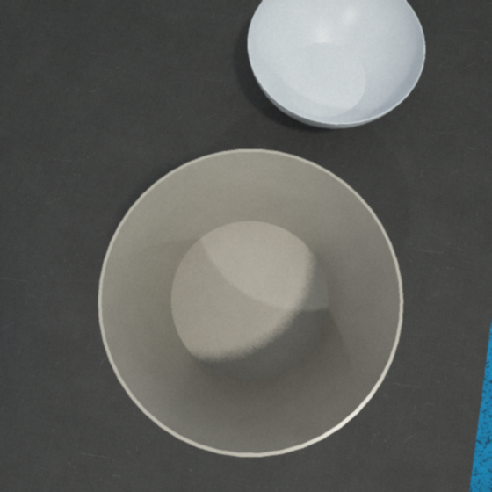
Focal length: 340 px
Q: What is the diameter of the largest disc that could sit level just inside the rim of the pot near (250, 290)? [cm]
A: 21.1 centimeters
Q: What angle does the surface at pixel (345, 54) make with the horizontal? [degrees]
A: 1°
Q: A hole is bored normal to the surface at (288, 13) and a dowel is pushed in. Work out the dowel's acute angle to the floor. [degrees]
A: 37°
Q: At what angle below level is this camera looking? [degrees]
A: 80°
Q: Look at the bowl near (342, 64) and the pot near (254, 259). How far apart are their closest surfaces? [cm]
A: 9.3 centimeters
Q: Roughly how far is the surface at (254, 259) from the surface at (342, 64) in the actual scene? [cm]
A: 27.3 centimeters
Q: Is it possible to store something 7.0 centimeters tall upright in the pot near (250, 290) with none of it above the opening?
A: Yep
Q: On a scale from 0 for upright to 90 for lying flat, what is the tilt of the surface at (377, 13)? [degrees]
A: 34°
